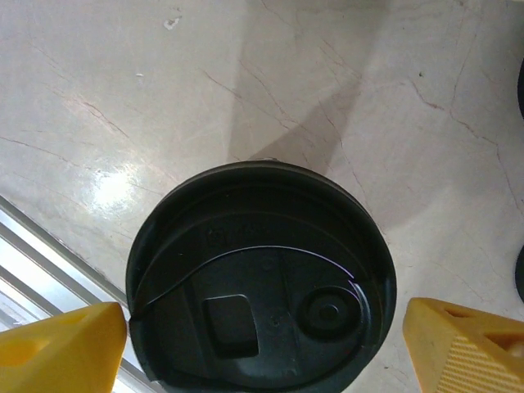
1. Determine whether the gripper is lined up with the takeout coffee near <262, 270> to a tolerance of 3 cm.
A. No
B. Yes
B
